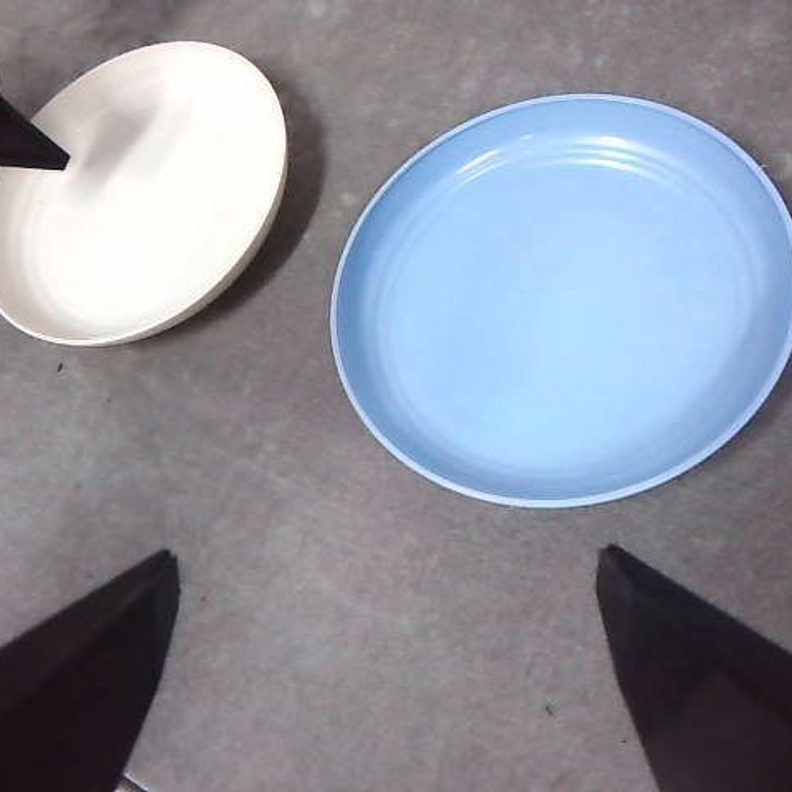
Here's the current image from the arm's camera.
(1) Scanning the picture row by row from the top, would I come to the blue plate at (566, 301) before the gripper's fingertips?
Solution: Yes.
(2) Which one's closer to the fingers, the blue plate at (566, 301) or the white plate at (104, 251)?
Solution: The blue plate.
